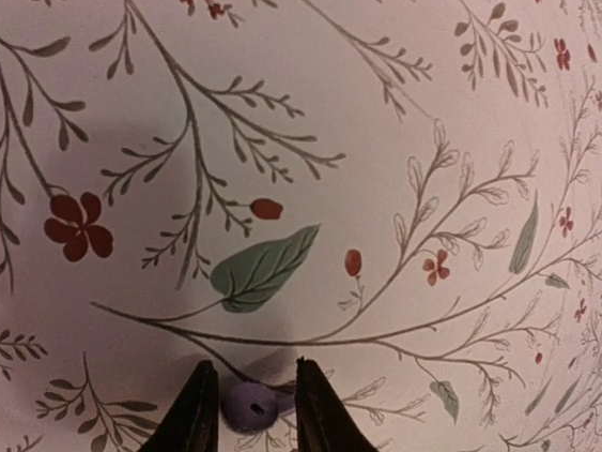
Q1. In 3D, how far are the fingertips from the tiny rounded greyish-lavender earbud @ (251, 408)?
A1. 1.1 cm.

